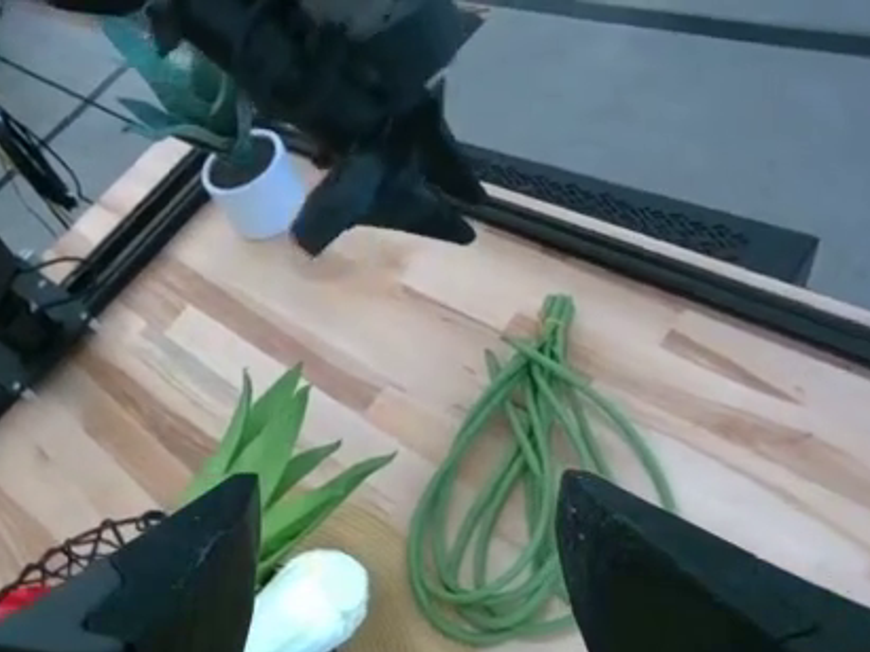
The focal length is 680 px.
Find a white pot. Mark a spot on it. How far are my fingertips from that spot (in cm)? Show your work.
Where the fingertips would meet: at (412, 497), depth ≈ 10.9 cm
White pot: at (261, 204), depth ≈ 74.0 cm
Ahead = object depth - fingertip depth = 74.0 - 10.9 = 63.1 cm
Right of the fingertips ≈ -10.3 cm
Down from the fingertips ≈ -21.2 cm
Distance = sqrt(ahead^2 + right^2 + down^2) = sqrt(63.1^2 + (-10.3)^2 + (-21.2)^2) = 67.4 cm
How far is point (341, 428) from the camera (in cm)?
60.7
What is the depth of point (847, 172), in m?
1.562
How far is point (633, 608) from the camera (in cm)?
8.1
